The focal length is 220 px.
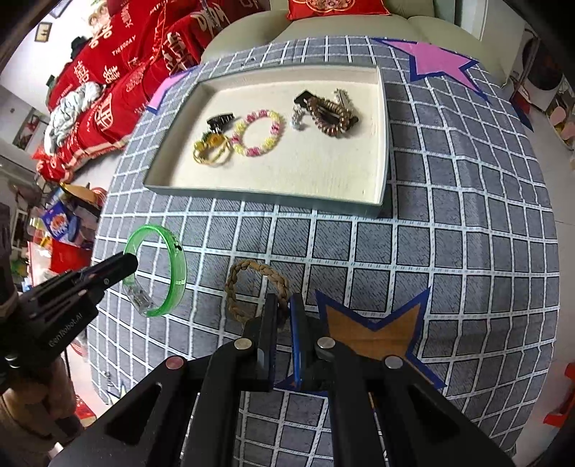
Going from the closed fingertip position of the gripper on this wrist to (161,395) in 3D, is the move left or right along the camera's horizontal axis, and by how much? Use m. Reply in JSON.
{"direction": "left", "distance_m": 0.036}

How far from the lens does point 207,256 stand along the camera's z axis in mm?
234

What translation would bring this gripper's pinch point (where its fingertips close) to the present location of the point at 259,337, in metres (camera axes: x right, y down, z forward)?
(-0.010, 0.000, -0.047)

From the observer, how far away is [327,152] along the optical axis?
219 millimetres

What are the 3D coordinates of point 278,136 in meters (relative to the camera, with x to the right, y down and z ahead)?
(-0.004, -0.129, 0.240)

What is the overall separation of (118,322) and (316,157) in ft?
1.200

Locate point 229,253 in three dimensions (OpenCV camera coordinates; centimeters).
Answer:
(-5.5, 0.9, 22.7)

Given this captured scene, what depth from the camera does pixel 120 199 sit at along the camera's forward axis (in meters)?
0.316

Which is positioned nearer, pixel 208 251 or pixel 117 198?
pixel 208 251

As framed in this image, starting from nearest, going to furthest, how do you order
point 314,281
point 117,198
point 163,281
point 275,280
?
point 275,280 → point 314,281 → point 163,281 → point 117,198

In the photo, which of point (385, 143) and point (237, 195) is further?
point (237, 195)

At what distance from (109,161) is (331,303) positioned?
2110 mm

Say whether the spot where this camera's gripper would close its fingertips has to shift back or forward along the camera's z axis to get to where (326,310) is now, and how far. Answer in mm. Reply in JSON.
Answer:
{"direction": "forward", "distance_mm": 60}

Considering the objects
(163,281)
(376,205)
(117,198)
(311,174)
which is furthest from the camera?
(117,198)

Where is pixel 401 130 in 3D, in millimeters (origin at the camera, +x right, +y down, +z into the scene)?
(139, -133, 203)

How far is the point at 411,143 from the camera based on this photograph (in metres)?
0.197

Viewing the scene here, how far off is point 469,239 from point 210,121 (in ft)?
1.134

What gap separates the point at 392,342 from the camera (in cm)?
16.5

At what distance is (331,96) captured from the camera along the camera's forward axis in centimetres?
23.6

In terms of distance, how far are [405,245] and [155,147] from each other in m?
0.403

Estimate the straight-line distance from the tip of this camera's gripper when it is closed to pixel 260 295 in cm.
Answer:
8.2

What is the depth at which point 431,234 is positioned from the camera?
175 mm

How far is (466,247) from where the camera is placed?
160 mm

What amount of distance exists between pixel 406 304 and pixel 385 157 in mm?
133

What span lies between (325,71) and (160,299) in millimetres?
373

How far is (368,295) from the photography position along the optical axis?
181 millimetres

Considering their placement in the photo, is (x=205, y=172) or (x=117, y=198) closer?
(x=205, y=172)
